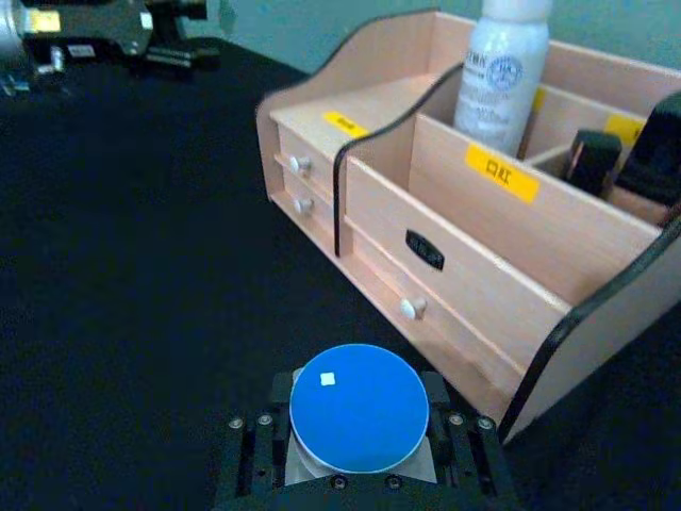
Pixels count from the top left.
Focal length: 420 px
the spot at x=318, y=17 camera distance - 601 mm.
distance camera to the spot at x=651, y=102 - 258 mm.
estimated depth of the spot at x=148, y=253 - 337 mm.
